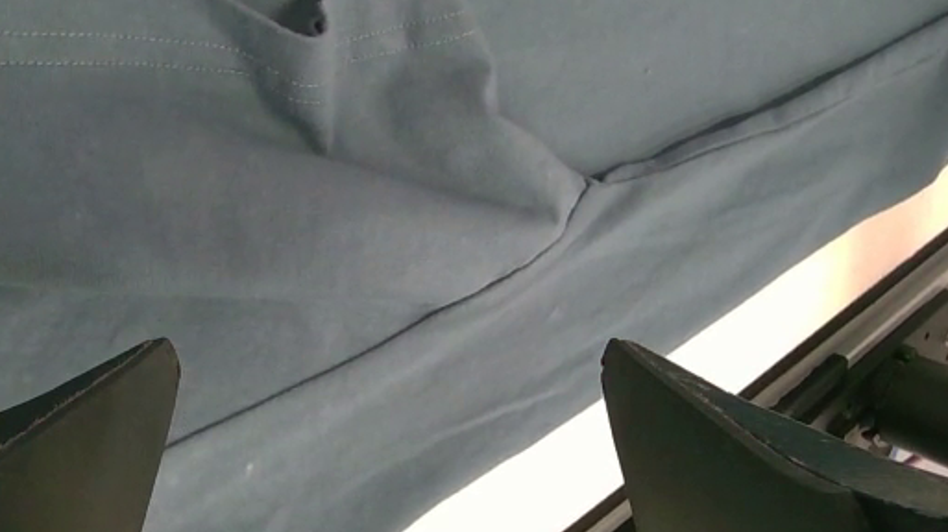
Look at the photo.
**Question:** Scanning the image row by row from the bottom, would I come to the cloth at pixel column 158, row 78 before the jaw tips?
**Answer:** no

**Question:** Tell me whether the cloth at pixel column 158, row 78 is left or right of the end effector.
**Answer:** left

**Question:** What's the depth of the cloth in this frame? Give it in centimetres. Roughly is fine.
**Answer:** 17 centimetres

